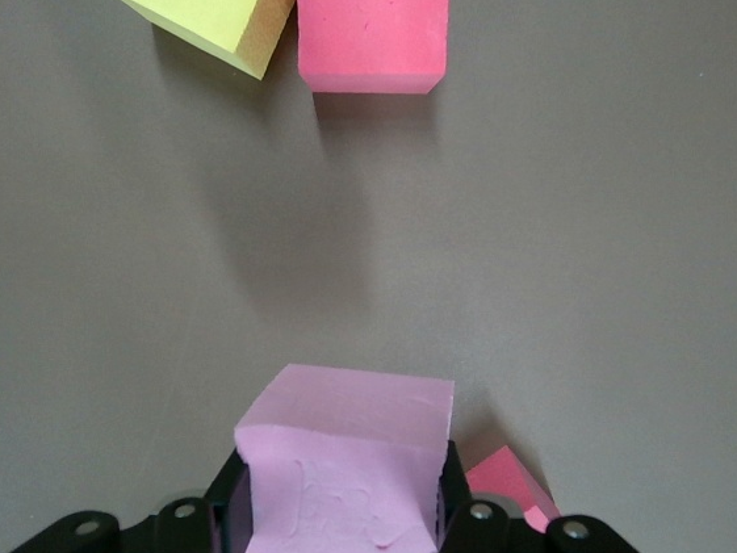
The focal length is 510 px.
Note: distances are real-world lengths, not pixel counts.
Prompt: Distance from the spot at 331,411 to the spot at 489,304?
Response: 17.4 cm

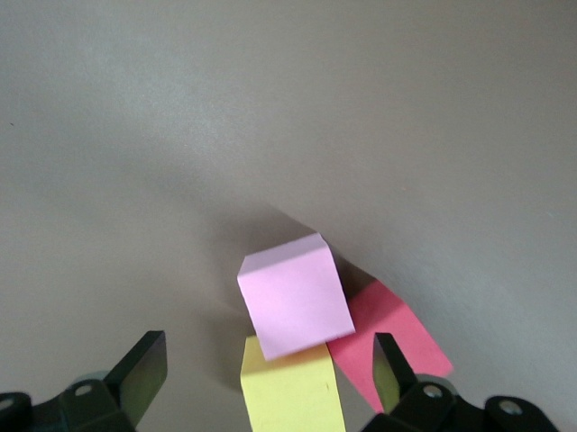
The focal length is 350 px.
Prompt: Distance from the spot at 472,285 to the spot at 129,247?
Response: 28.3 cm

